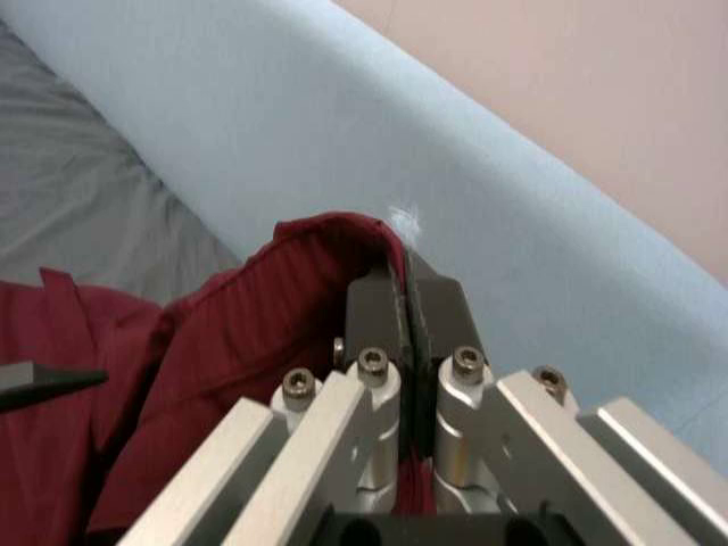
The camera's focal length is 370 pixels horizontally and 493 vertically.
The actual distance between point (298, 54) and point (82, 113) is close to 54.5 cm.
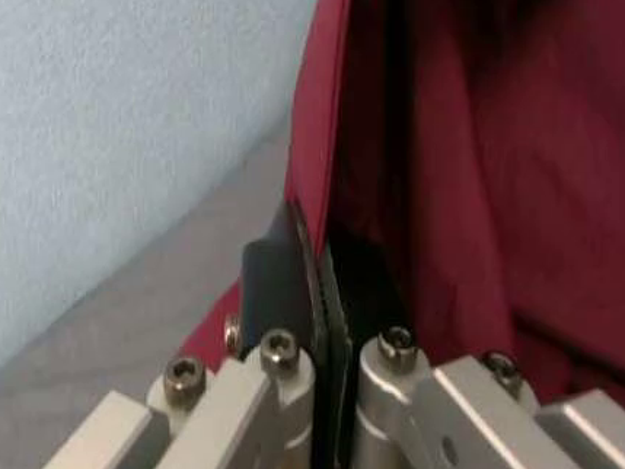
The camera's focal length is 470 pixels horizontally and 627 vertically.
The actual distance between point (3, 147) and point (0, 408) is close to 16.5 cm.
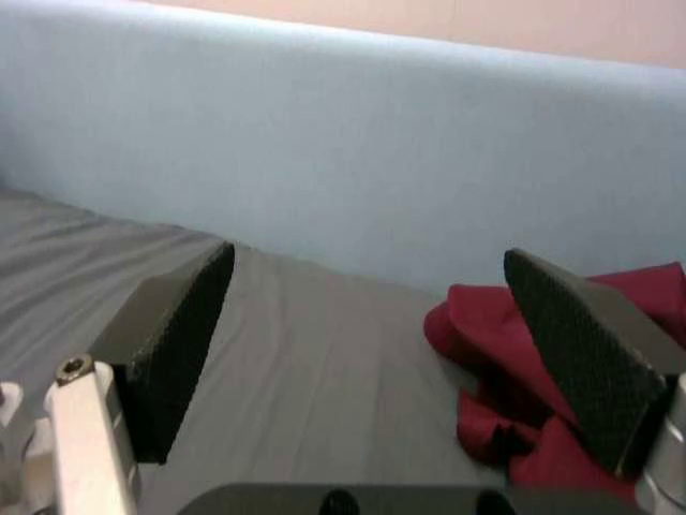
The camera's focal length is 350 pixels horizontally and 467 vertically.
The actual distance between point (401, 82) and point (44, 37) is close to 78.8 cm.
